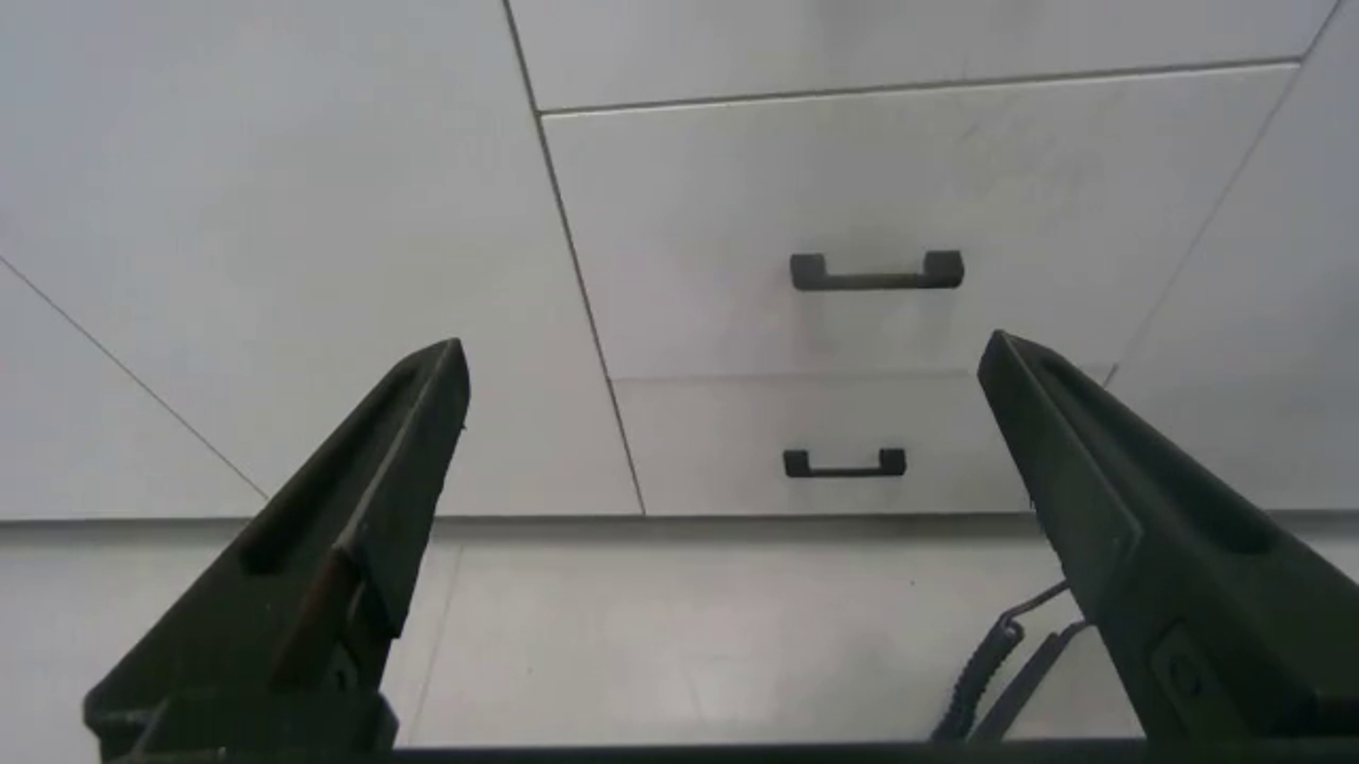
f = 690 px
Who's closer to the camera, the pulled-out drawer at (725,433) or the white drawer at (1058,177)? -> the white drawer
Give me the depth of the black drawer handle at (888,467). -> 0.621 m
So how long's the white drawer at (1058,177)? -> 0.392 m
